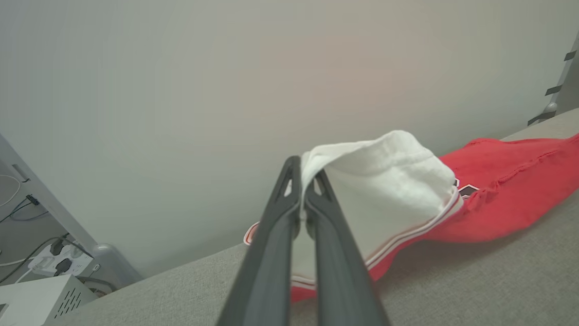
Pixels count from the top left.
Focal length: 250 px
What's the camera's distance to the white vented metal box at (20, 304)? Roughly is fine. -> 52 centimeters.
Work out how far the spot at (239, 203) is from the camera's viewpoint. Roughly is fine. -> 53 centimeters.
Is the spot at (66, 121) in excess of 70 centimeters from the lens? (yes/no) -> No.
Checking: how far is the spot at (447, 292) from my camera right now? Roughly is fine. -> 23 centimeters.
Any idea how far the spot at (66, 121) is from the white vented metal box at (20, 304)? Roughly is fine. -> 47 centimeters.
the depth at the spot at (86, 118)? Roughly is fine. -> 36 centimeters.
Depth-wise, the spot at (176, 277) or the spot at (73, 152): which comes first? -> The spot at (176, 277).
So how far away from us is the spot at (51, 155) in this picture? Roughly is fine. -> 38 centimeters.
